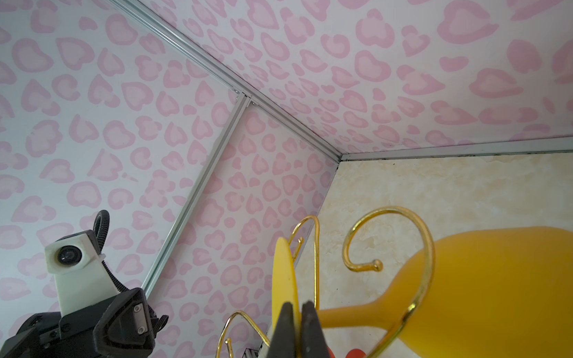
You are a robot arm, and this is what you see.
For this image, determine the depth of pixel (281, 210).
Approx. 84.2 centimeters.
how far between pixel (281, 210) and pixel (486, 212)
Approx. 58.9 centimeters.
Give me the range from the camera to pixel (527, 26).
Approx. 25.9 centimeters.
